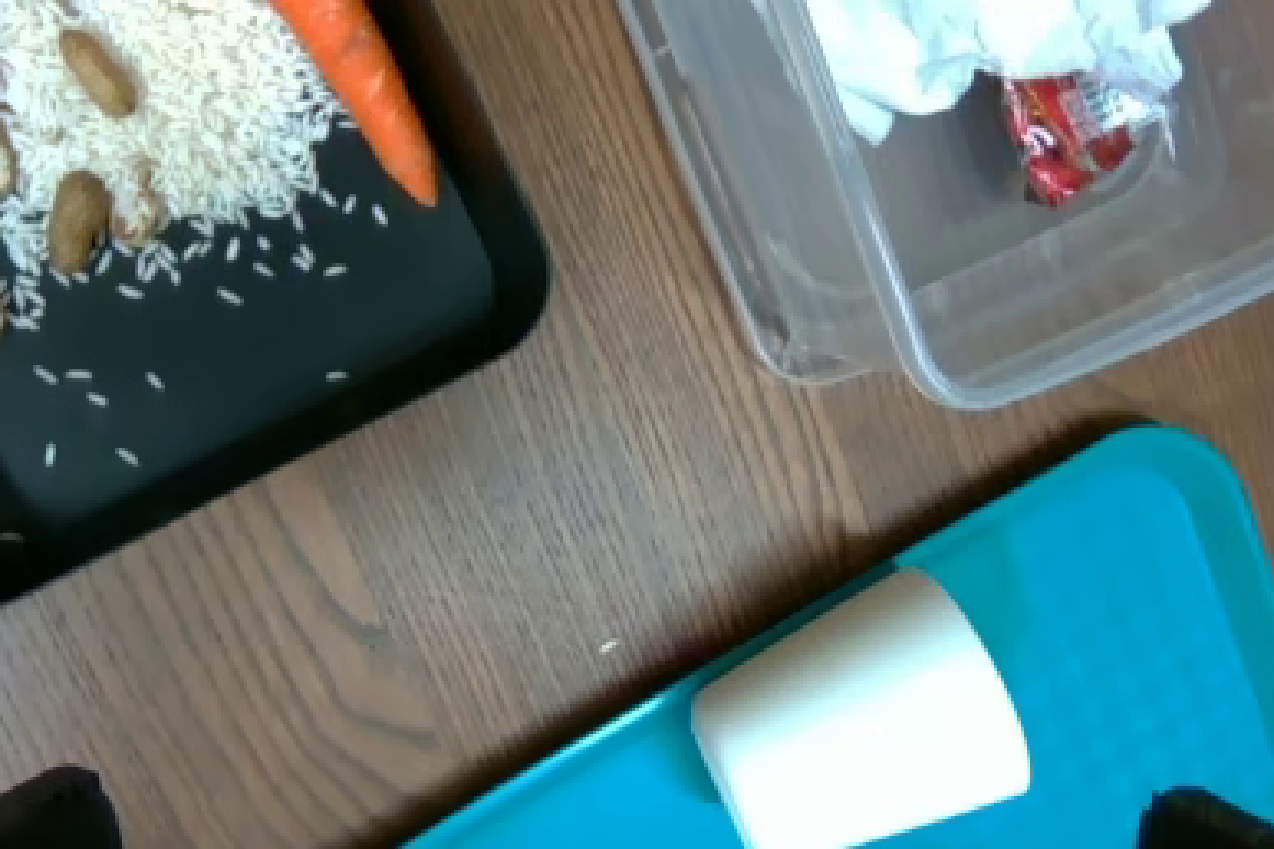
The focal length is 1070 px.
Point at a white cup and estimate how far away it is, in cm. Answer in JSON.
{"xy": [857, 728], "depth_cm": 31.9}
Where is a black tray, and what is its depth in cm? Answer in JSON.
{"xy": [291, 366], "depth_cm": 31.7}
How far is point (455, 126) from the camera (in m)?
0.32
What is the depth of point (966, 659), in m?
0.32
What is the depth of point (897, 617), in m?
0.33
